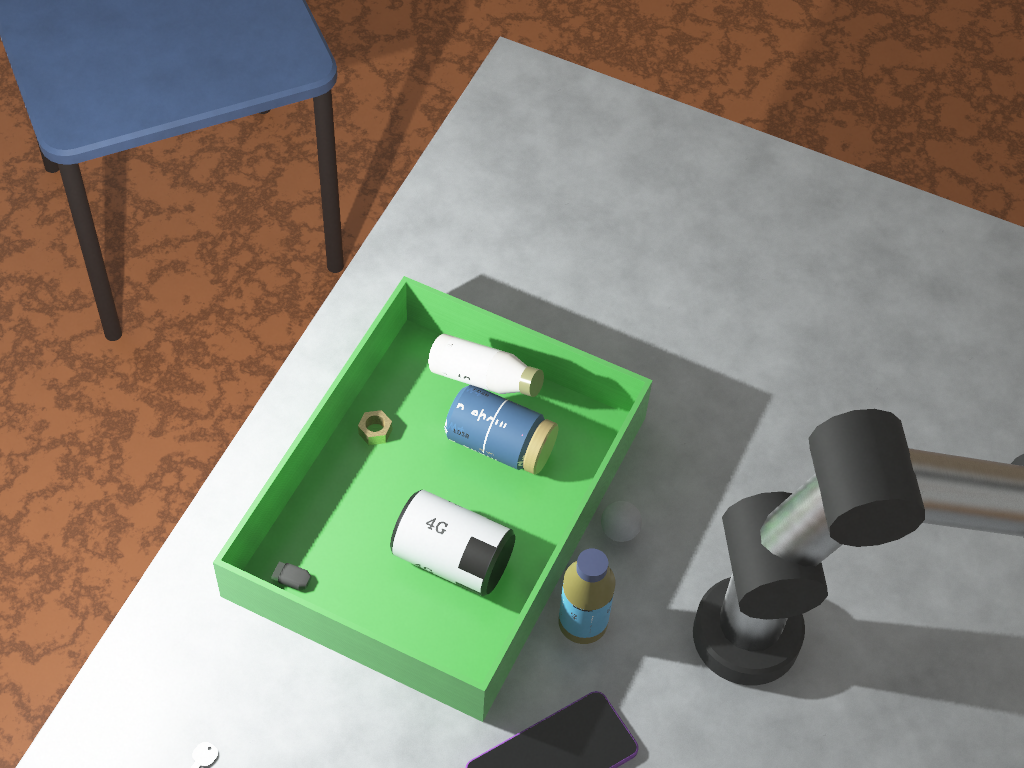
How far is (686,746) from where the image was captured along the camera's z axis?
1700mm

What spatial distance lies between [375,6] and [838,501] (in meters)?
2.008

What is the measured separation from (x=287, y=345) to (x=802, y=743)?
1342mm

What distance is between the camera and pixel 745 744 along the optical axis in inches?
67.08

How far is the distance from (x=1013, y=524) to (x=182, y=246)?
172.8cm

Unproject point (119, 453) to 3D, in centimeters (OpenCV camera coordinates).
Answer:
(-60.7, 10.8, 268.0)

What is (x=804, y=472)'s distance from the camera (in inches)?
74.00

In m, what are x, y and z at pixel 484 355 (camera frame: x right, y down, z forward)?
(-0.029, -0.030, 1.829)

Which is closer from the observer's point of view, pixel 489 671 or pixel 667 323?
pixel 489 671

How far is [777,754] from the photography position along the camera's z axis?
1.699 metres

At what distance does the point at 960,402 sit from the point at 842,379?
0.436 feet

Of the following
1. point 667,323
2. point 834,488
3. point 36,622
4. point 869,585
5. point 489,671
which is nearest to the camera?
point 834,488

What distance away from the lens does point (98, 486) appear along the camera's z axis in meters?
2.646

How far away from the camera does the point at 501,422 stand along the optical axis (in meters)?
1.822

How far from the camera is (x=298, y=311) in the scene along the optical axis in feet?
9.325

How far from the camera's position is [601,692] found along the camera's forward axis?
1.728m

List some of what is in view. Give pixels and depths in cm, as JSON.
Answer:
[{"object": "nut", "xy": [371, 420], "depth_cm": 188.2}, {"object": "can", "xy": [452, 542], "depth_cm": 173.3}]
